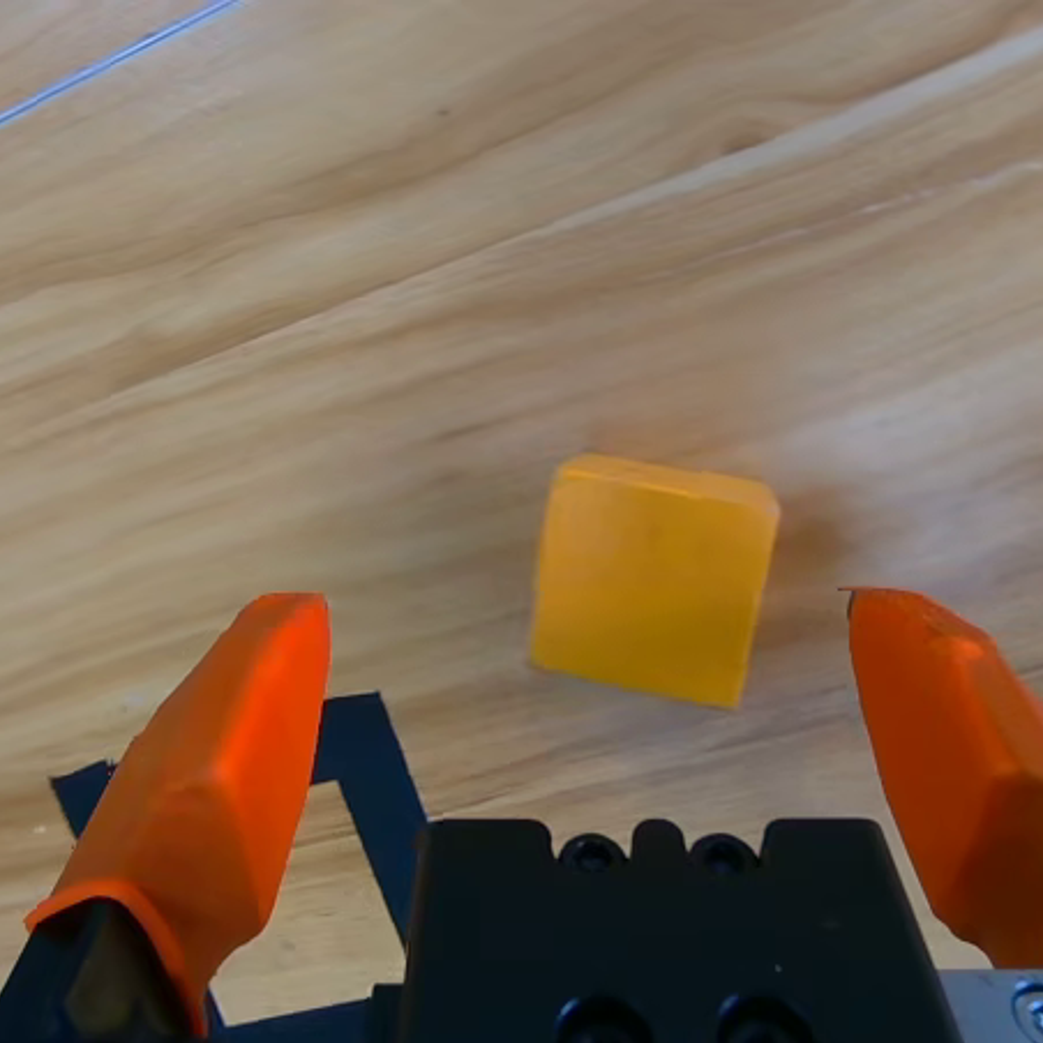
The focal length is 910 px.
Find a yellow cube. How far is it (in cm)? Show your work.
Pixel: (654, 552)
Edge pixels: (540, 554), (760, 598)
Size in the image = √((760 − 540)² + (598 − 554)²) = 224 px
Physical size ≈ 4.0 cm
Distance from the camera = focal length × physical size ÷ size in the image = 910 × 4.0 ÷ 224 = 16.2 cm
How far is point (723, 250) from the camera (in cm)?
18.4
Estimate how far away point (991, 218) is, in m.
0.174
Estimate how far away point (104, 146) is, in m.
0.201
